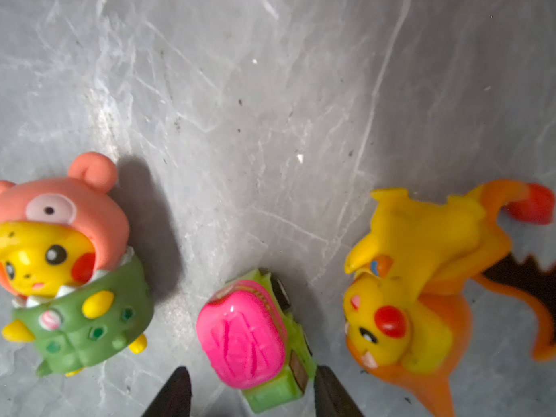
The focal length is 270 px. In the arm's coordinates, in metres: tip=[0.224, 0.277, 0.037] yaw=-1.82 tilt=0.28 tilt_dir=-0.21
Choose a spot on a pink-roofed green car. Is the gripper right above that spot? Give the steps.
Pink-roofed green car: pixel (249, 331)
Where the gripper would land: (254, 382)
Gap right in the image ≈ -0.002 m
Gap up in the image ≈ 0.023 m
Image right, in the arm's axes = (cos(yaw), sin(yaw)) = (cos(-1.82), sin(-1.82)) = (-0.247, -0.969)
Image up, in the arm's axes = (-sin(yaw), cos(yaw)) = (0.969, -0.247)
Move = gap right × image right + gap up × image up = -0.002 × (-0.247, -0.969) + 0.023 × (0.969, -0.247) = (0.023, -0.004) m
Goal = tip + move = (0.224, 0.277) + (0.023, -0.004) = (0.247, 0.273) m
Length of the move = √(0.023² + (-0.004)²) = 0.023 m
Lined up (within 0.02 m)? 0.023 ≥ 0.02, so no
